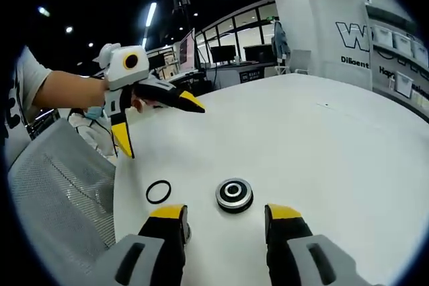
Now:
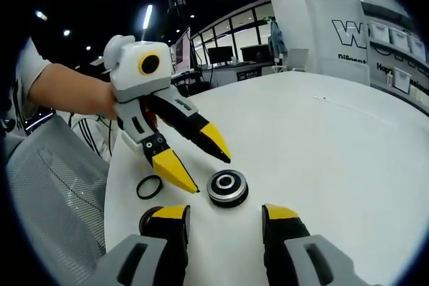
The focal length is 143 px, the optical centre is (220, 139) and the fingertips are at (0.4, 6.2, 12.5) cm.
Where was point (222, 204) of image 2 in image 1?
[229, 211]
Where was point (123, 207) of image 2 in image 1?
[132, 211]
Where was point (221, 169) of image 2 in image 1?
[228, 176]
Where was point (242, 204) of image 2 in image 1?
[247, 210]
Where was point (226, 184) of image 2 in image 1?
[233, 192]
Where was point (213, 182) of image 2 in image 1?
[221, 189]
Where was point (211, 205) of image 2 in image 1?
[219, 210]
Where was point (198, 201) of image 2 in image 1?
[206, 206]
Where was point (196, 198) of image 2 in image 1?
[203, 203]
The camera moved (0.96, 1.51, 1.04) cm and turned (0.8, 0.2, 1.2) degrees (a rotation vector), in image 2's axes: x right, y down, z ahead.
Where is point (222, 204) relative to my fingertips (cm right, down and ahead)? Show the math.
In image 1: (229, 211)
Lens distortion: small
Without the rotation = (229, 211) rotated by (-0.8, -0.2, -1.2) degrees = (230, 213)
Parallax in y = 213 - 204 = 9 px, too small to triangulate
Depth ≈ 13.4 cm
Right of the camera ≈ 0.2 cm
Down from the camera ≈ 6.6 cm
Offset = (right, down, depth) - fingertips = (0.2, 6.6, 13.4) - (0.4, 6.2, 12.5) = (-0.2, 0.4, 0.9) cm
Between the fingers? maybe
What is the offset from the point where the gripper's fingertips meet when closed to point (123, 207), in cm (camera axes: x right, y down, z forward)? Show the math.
In image 1: (132, 211)
Lens distortion: too large to triangulate
Depth ≈ 14.9 cm
Right of the camera ≈ -13.6 cm
Down from the camera ≈ 9.5 cm
Offset = (right, down, depth) - fingertips = (-13.6, 9.5, 14.9) - (0.4, 6.2, 12.5) = (-14.0, 3.3, 2.4) cm
Between the fingers? no
